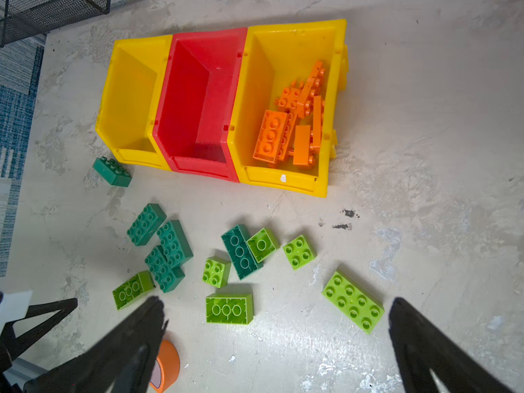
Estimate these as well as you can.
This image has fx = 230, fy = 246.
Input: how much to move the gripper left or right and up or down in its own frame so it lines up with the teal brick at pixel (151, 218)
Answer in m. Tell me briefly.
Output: You'd move 0.198m left and 0.126m down.
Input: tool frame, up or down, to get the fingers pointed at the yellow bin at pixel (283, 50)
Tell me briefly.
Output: Go up.
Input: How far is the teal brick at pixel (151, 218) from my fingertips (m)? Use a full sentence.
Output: The distance separating the teal brick at pixel (151, 218) from the fingertips is 0.344m.
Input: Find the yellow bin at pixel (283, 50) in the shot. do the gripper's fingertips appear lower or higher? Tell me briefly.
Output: The gripper's fingertips are lower in the shot.
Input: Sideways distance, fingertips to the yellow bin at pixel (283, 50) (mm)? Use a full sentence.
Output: With respect to the gripper tips, the lateral displacement of the yellow bin at pixel (283, 50) is 14mm right.
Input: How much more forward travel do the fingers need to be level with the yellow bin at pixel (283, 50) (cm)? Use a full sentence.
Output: The along-axis distance from the fingertips to the yellow bin at pixel (283, 50) works out to 28.0cm.
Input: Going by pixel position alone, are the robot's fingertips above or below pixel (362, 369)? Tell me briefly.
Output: In the image, the robot's fingertips are above pixel (362, 369).
